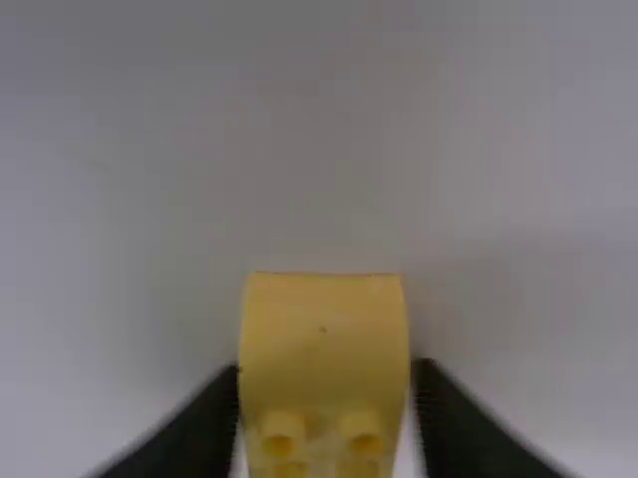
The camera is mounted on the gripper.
Is the yellow block at (x=325, y=345) less than 4.8 cm from the gripper's fingertips? (Y/N) Y.
